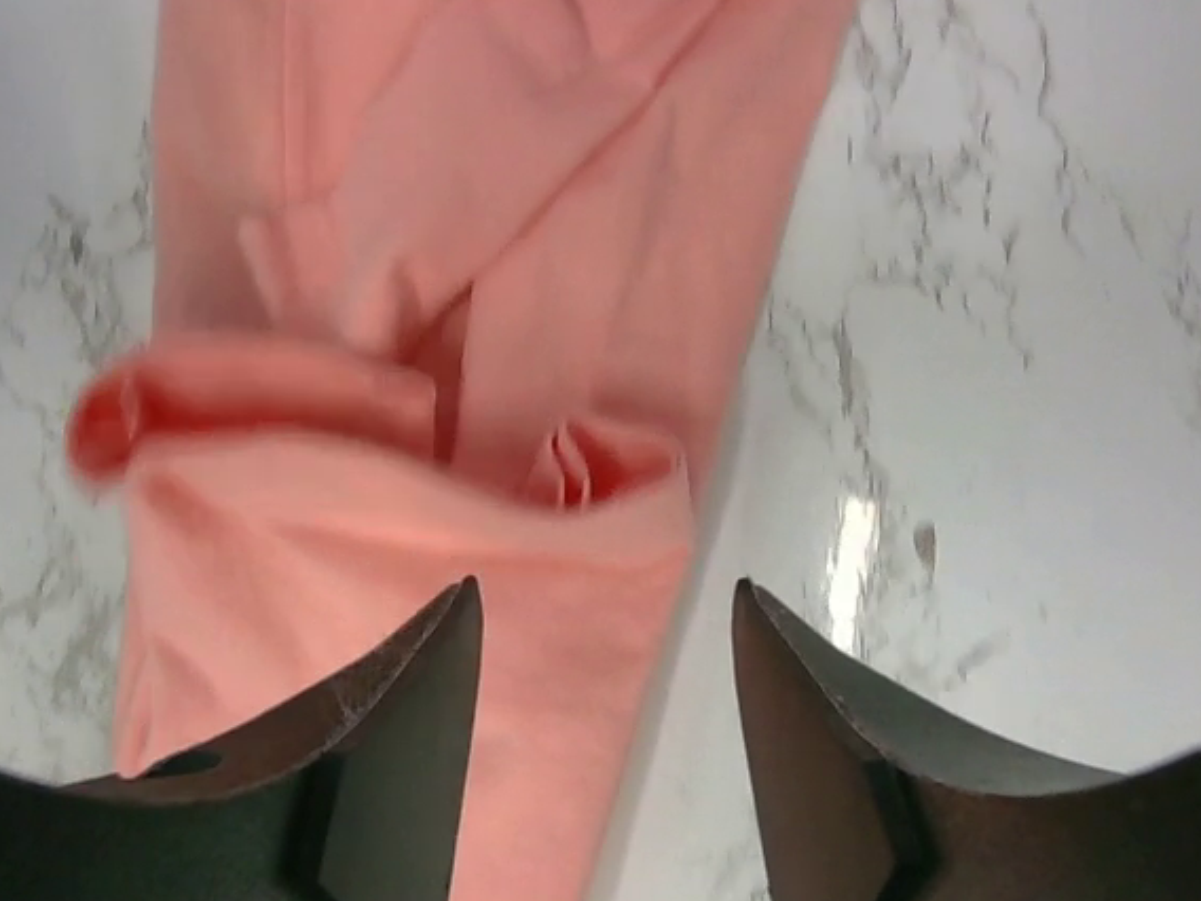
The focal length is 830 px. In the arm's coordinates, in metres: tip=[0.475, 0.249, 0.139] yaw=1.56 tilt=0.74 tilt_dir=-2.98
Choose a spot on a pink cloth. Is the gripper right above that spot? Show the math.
Pink cloth: at (472, 214)
Spot straight below the gripper: (654, 527)
Gap right in the picture ≈ -0.056 m
Gap up in the picture ≈ 0.089 m
Picture right, in the arm's axes = (cos(yaw), sin(yaw)) = (cos(1.56), sin(1.56)) = (0.011, 1.000)
Picture up, in the arm's axes = (-sin(yaw), cos(yaw)) = (-1.000, 0.011)
Move = gap right × picture right + gap up × picture up = -0.056 × (0.011, 1.000) + 0.089 × (-1.000, 0.011) = (-0.090, -0.055) m
Target = tip + move = (0.475, 0.249) + (-0.090, -0.055) = (0.385, 0.194) m
Length of the move = √((-0.090)² + (-0.055)²) = 0.105 m
Lined up (within 0.02 m)? 0.105 ≥ 0.02, so no
